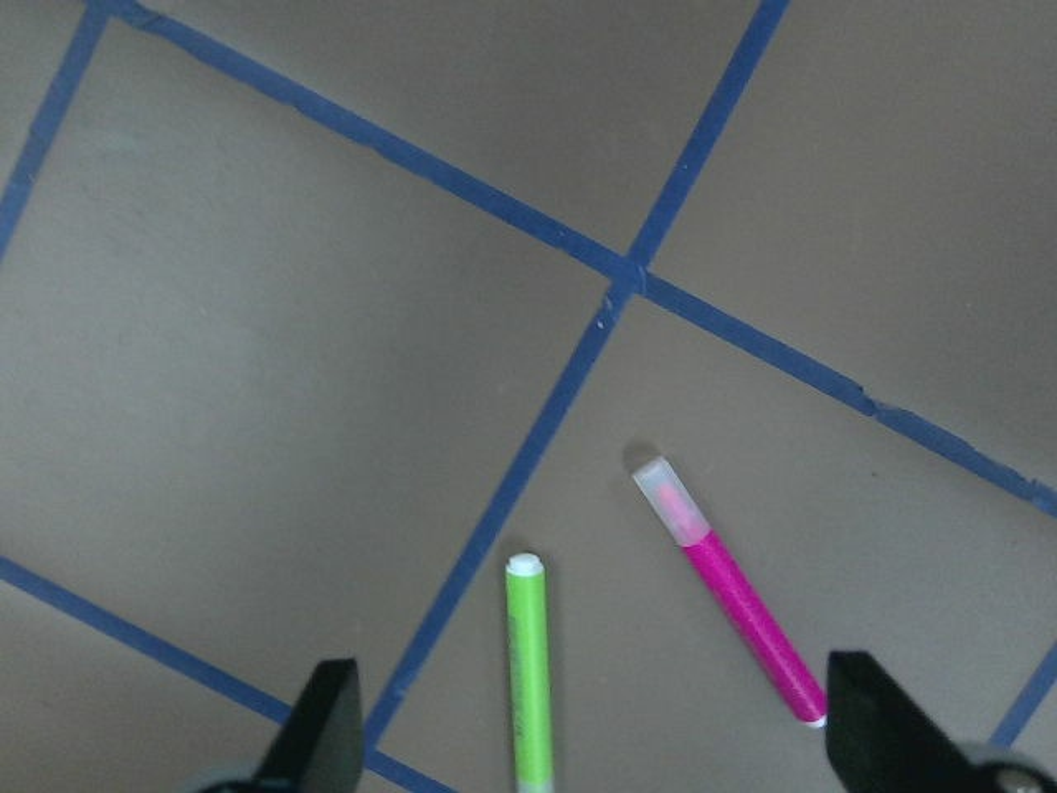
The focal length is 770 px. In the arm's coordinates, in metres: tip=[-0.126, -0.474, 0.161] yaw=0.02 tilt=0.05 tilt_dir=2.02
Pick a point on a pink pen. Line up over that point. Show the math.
Pink pen: pixel (658, 483)
Going straight down, the gripper lands at: (569, 507)
Offset right in the picture ≈ 0.036 m
Offset up in the picture ≈ 0.011 m
Picture right, in the arm's axes = (cos(yaw), sin(yaw)) = (cos(0.02), sin(0.02)) = (1.000, 0.020)
Picture up, in the arm's axes = (-sin(yaw), cos(yaw)) = (-0.020, 1.000)
Move = offset right × picture right + offset up × picture up = 0.036 × (1.000, 0.020) + 0.011 × (-0.020, 1.000) = (0.036, 0.012) m
Goal = tip + move = (-0.126, -0.474) + (0.036, 0.012) = (-0.090, -0.462) m
Distance to move = √(0.036² + 0.012²) = 0.038 m
Lined up to begin with (within 0.02 m)? 0.038 ≥ 0.02, so no
